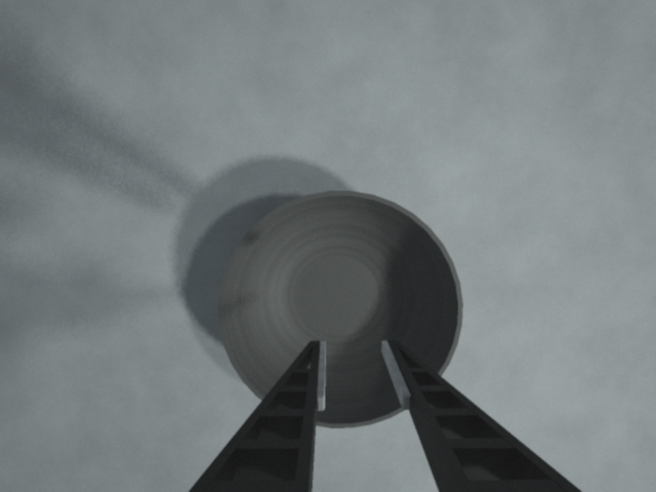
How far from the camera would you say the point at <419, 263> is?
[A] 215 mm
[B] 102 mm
[A]

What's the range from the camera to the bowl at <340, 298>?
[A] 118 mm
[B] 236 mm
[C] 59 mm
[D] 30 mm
[B]

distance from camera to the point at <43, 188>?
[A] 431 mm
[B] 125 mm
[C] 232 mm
[C]

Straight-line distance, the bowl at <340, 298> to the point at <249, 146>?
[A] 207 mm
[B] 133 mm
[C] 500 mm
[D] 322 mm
[B]

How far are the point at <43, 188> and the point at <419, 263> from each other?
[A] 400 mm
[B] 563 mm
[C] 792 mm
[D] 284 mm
[D]

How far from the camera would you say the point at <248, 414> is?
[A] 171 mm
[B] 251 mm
[B]

